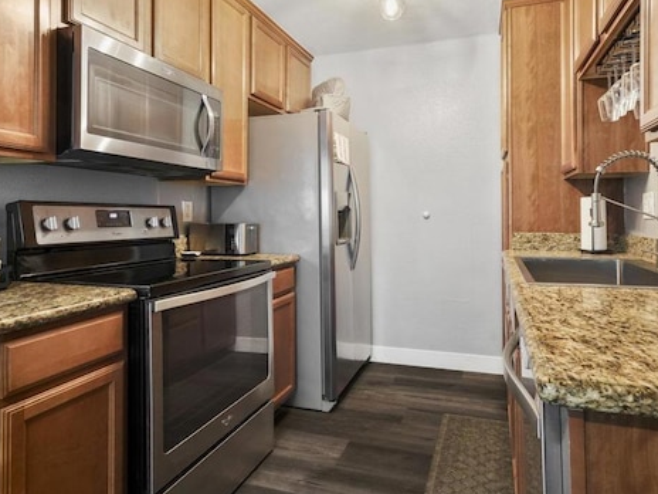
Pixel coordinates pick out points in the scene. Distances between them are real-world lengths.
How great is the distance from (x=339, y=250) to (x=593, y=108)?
1.50 meters

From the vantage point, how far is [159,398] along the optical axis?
138 cm

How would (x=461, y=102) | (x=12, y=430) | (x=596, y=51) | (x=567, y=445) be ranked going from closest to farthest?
(x=567, y=445) → (x=12, y=430) → (x=596, y=51) → (x=461, y=102)

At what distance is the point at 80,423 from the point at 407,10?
2618 mm

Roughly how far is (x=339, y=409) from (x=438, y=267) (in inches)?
48.8

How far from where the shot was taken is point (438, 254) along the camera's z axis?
3.06 metres

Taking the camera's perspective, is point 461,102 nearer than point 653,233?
No

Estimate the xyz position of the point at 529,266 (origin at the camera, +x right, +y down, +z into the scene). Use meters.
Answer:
(0.92, 0.09, 1.86)

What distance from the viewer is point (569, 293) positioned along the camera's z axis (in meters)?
1.07

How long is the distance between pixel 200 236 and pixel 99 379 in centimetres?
133

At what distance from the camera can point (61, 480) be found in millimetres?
1165

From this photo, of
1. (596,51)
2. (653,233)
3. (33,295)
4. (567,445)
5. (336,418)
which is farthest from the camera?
(336,418)

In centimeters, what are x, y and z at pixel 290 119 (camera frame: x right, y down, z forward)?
(-22, -74, 244)

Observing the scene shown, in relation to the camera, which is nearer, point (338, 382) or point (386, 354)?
point (338, 382)

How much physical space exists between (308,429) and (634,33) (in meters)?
2.22

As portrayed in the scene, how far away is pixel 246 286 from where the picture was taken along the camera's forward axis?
1.84 m

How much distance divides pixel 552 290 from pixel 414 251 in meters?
2.01

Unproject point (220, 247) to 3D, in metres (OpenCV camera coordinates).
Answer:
(-0.62, 0.00, 2.45)

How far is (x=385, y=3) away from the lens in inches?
86.9

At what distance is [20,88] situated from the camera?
1383 millimetres

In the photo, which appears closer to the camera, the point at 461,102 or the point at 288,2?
the point at 288,2

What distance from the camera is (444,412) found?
2388 millimetres

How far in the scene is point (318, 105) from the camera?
2.91 metres
